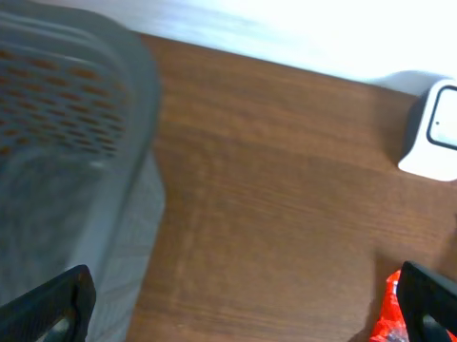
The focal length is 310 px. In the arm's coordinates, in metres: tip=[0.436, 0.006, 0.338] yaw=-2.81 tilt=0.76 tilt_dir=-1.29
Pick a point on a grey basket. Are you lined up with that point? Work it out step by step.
Grey basket: at (53, 200)
Spot straight below the gripper: (235, 272)
Gap right in the picture ~ -0.248 m
Gap up in the picture ~ 0.090 m
Picture right, in the arm's axes = (cos(yaw), sin(yaw)) = (cos(-2.81), sin(-2.81)) = (-0.946, -0.326)
Picture up, in the arm's axes = (-sin(yaw), cos(yaw)) = (0.326, -0.946)
Move = gap right * picture right + gap up * picture up = -0.248 * (-0.946, -0.326) + 0.090 * (0.326, -0.946) = (0.264, -0.004) m
Goal = tip + move = (0.436, 0.006) + (0.264, -0.004) = (0.700, 0.002) m
Distance to move = sqrt(0.264**2 + (-0.004)**2) = 0.264 m
Lined up (within 0.02 m)? 0.264 >= 0.02, so no
